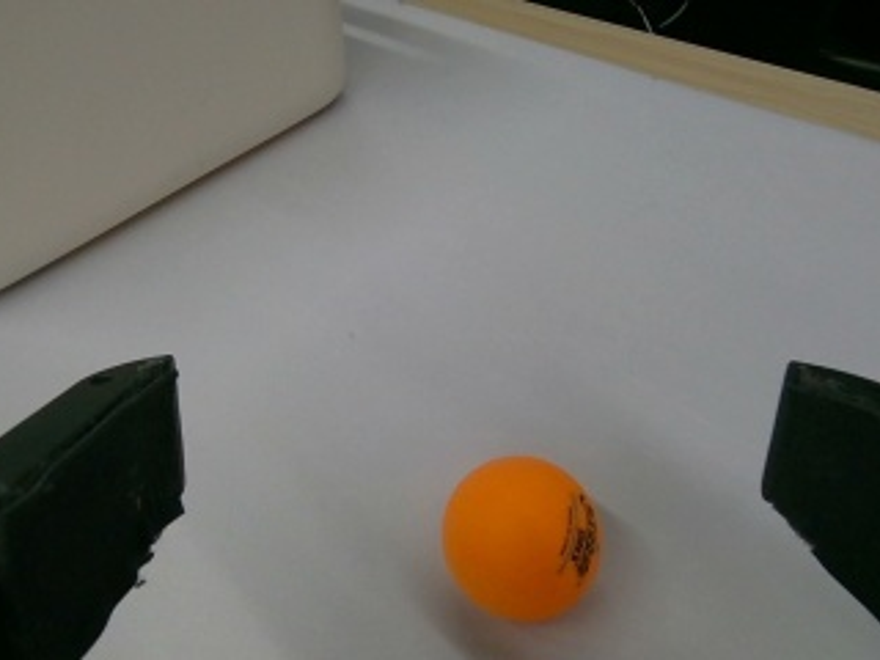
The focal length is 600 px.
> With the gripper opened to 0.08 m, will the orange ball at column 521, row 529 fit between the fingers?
yes
